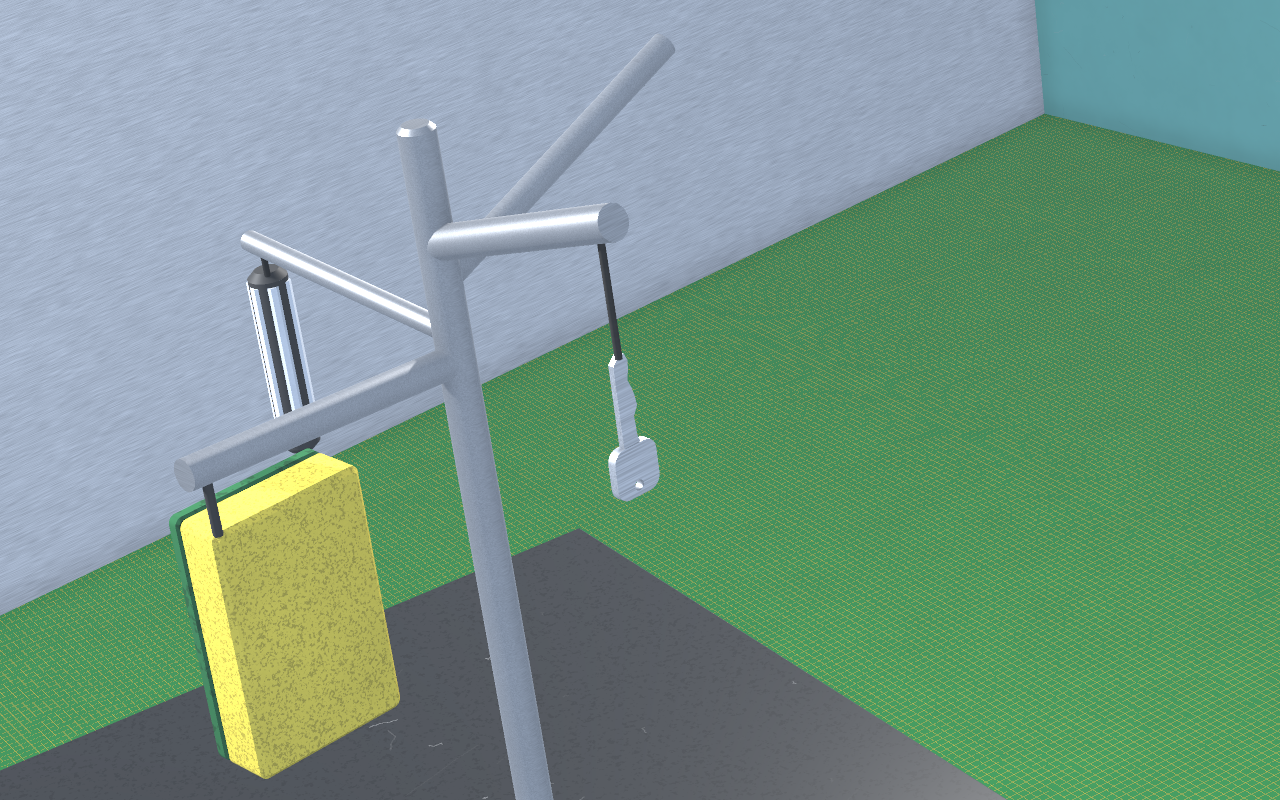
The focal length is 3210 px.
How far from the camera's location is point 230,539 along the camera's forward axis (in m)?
1.106

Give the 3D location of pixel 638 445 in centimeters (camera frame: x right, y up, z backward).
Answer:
(-0.1, -1.6, -110.1)

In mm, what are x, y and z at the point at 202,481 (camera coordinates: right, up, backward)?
(-148, -28, -1087)

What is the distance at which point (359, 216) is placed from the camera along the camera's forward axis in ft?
12.632

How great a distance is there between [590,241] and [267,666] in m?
0.198

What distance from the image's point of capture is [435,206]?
1127mm

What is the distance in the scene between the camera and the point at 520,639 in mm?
1205

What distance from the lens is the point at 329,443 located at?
390.6cm

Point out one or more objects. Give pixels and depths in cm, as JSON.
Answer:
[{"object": "screwdriver", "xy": [280, 343], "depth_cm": 124.4}, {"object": "sponge", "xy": [286, 612], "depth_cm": 113.1}]

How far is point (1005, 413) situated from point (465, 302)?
8.755 ft

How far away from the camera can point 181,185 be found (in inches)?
144.55

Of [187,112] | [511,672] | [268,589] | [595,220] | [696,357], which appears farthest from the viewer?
[696,357]

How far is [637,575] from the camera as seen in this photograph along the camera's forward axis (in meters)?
1.702

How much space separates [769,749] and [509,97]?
2.497 metres

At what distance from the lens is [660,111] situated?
412.7 centimetres

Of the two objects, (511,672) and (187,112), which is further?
(187,112)

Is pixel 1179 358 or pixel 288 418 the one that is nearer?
pixel 288 418

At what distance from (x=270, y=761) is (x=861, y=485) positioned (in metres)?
2.543
